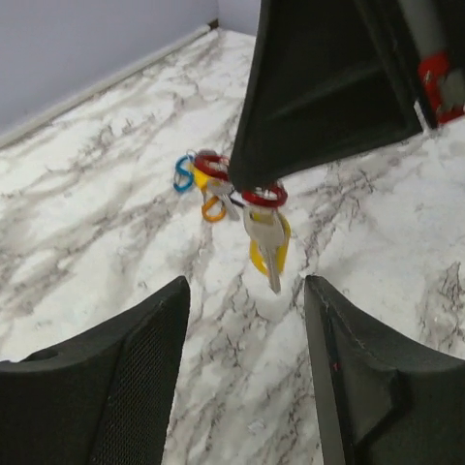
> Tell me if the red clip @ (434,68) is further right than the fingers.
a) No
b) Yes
b
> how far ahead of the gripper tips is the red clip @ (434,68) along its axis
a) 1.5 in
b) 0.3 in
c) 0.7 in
c
